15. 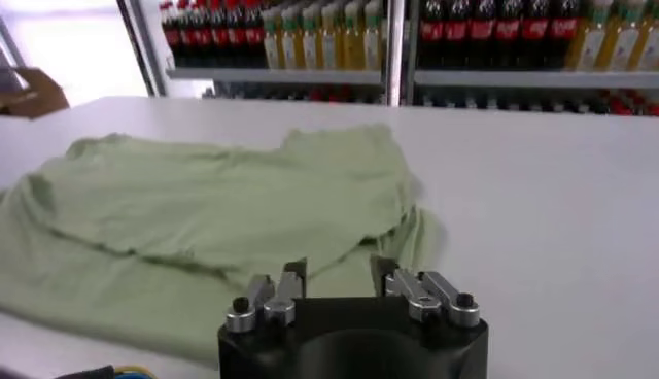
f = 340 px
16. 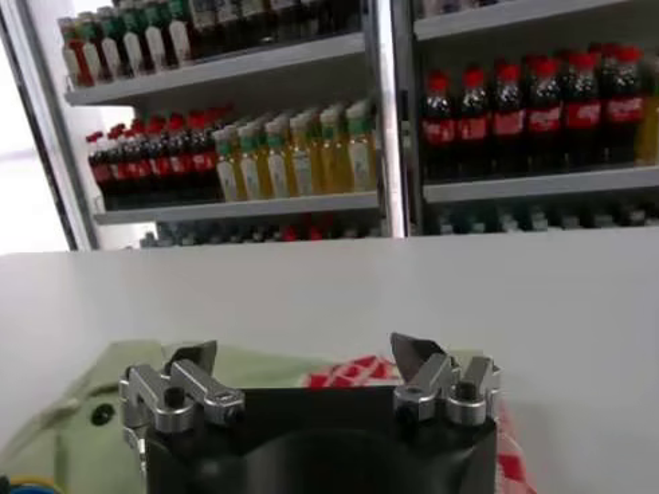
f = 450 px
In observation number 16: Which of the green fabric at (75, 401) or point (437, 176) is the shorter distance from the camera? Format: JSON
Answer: {"estimate": "green fabric at (75, 401)"}
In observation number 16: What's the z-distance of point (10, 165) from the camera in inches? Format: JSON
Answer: {"estimate_in": 85.5}
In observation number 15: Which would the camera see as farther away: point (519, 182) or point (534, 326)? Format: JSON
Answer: {"estimate": "point (519, 182)"}
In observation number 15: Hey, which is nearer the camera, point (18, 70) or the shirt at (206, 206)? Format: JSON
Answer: {"estimate": "shirt at (206, 206)"}
